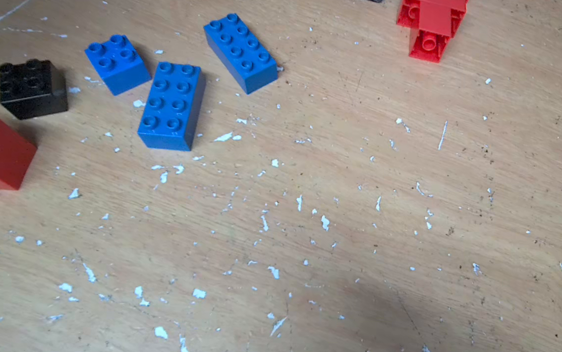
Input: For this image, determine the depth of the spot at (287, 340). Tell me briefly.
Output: 0.218 metres from the camera.
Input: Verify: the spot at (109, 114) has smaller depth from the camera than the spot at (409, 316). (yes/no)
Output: No
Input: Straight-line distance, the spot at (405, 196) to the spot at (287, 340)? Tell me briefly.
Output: Roughly 0.134 metres in a straight line.
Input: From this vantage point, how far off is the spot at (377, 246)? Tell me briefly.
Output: I'd estimate 0.241 metres.
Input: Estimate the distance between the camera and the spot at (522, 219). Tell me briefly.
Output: 0.243 metres from the camera.
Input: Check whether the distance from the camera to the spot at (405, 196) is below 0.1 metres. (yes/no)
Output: No
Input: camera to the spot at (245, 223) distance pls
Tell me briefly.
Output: The camera is 0.254 metres from the spot at (245, 223).
